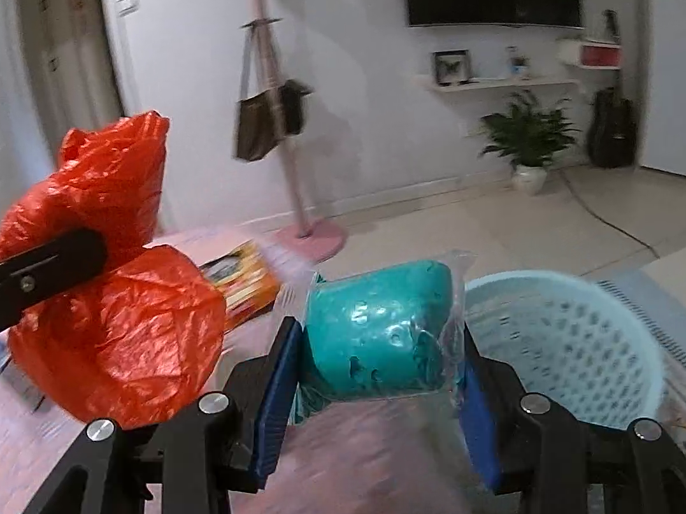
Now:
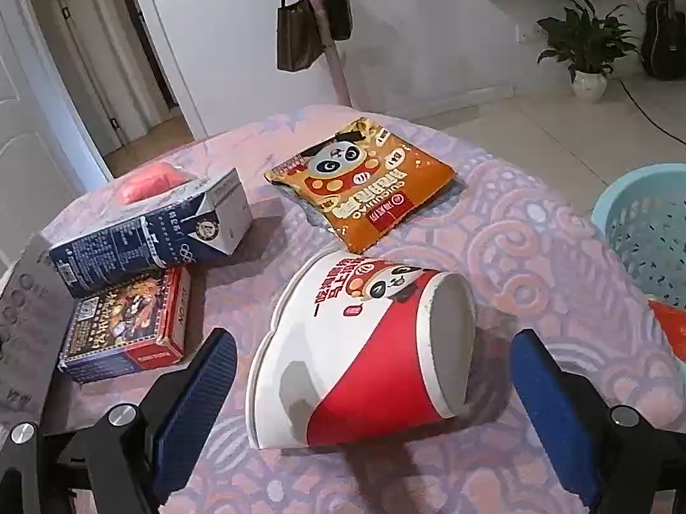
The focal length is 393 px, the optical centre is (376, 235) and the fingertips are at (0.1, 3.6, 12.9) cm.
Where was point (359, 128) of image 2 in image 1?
[242, 251]
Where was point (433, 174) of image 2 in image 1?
[273, 288]
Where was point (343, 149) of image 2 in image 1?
[228, 265]
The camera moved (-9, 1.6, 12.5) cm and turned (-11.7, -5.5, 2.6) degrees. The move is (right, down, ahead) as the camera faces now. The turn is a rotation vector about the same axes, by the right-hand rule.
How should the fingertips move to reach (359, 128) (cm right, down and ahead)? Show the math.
In image 1: (242, 251)
Lens distortion: too large to triangulate
Depth by eye ≈ 27.7 cm
Right of the camera ≈ -1.2 cm
Down from the camera ≈ -7.7 cm
From the fingertips = (right, down, depth) − fingertips = (-1.2, -7.7, 27.7) − (0.1, 3.6, 12.9) = (-1.3, -11.3, 14.8) cm
Would the fingertips close on that exact spot? no
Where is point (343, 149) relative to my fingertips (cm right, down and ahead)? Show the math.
In image 1: (228, 265)
Lens distortion: too large to triangulate
Depth by eye ≈ 26.3 cm
Right of the camera ≈ -2.3 cm
Down from the camera ≈ -5.9 cm
From the fingertips = (right, down, depth) − fingertips = (-2.3, -5.9, 26.3) − (0.1, 3.6, 12.9) = (-2.4, -9.5, 13.4) cm
Would the fingertips close on that exact spot? no
